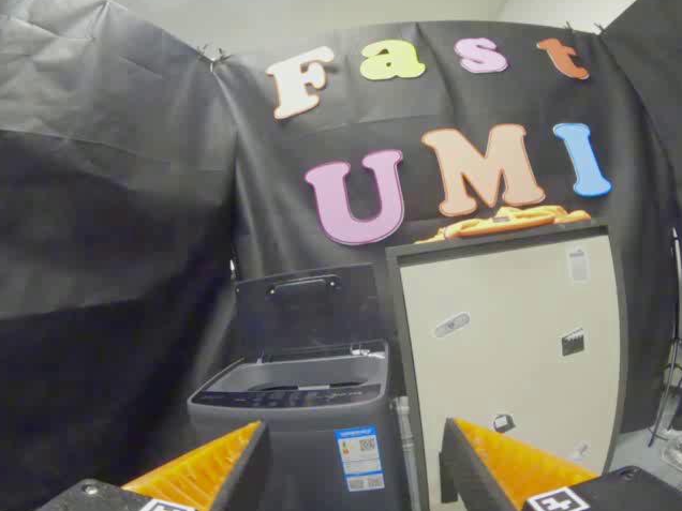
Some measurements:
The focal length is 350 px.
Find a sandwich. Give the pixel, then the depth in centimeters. not in frame
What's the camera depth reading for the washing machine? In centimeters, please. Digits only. 42.8
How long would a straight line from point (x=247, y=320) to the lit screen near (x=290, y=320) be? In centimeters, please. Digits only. no lit screen in this image
